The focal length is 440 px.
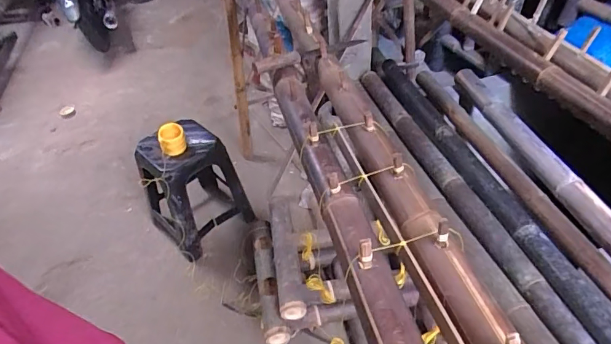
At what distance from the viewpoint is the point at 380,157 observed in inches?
35.00

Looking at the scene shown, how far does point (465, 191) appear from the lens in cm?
139.9

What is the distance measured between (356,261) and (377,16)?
2.093m

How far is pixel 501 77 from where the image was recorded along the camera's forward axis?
2.154 metres

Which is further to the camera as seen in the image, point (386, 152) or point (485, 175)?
point (485, 175)

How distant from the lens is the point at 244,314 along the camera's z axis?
5.473ft

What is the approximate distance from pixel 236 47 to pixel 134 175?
2.892ft

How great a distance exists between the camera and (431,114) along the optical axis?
5.558 ft

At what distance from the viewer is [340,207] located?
769mm

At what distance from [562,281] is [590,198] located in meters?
0.387

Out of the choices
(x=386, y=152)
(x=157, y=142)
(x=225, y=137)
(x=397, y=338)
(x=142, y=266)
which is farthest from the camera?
(x=225, y=137)

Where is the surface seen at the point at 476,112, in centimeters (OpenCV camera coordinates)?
(79.4, -27.6, 203.7)

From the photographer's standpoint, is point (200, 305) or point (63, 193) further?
point (63, 193)

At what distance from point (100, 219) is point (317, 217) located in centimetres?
104.1

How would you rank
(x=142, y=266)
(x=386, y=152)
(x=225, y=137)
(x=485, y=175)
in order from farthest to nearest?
(x=225, y=137) → (x=142, y=266) → (x=485, y=175) → (x=386, y=152)

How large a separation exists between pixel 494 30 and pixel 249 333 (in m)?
1.299

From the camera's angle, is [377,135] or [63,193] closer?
[377,135]

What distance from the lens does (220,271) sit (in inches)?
72.83

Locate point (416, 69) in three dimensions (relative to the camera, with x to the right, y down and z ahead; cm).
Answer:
(63.2, -58.6, 249.2)

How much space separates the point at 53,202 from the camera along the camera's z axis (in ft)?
7.331

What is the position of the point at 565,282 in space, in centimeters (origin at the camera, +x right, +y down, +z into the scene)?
(64.2, 27.3, 108.2)

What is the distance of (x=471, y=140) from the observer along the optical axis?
181.3 cm

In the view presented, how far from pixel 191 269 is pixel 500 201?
4.016ft
